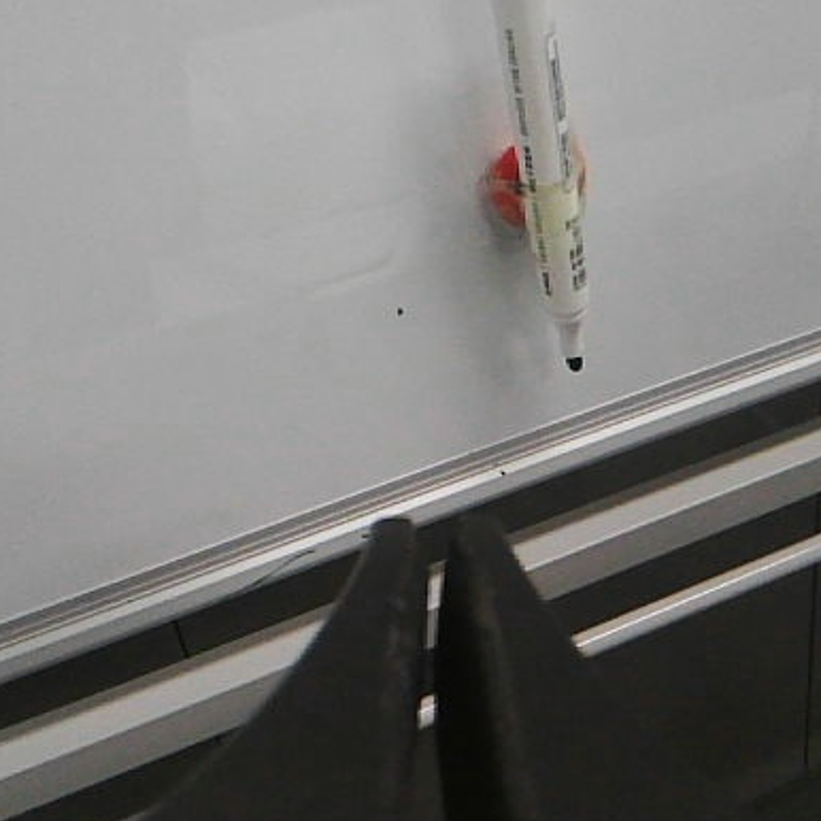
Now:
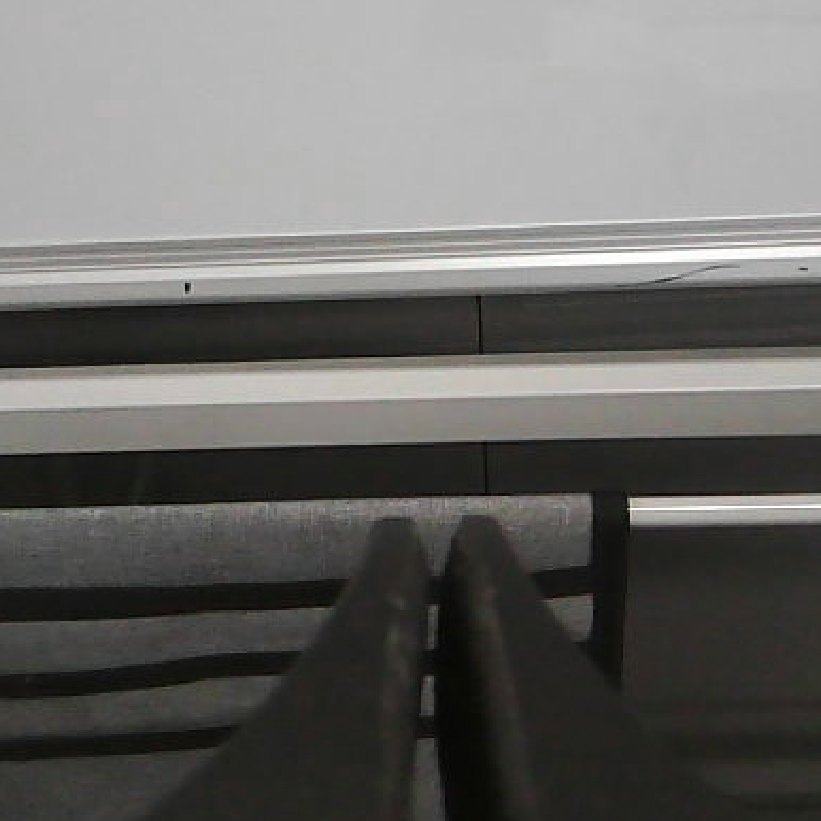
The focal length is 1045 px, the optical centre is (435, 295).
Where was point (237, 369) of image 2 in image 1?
out of view
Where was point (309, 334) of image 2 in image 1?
out of view
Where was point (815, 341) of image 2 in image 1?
hidden
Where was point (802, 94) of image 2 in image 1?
[318, 412]
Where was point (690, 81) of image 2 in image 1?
[227, 429]
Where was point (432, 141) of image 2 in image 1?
[20, 537]
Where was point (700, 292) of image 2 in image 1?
[293, 577]
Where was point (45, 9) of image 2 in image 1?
out of view
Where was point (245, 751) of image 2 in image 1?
on the gripper
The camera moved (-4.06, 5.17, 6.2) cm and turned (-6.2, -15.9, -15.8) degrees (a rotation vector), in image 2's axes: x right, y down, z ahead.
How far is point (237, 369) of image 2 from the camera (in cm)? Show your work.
Match in image 1: out of view, so can't triangulate
Estimated depth ≈ 30.8 cm
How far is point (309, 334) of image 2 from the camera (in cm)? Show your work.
Match in image 1: out of view, so can't triangulate
Estimated depth ≈ 30.0 cm
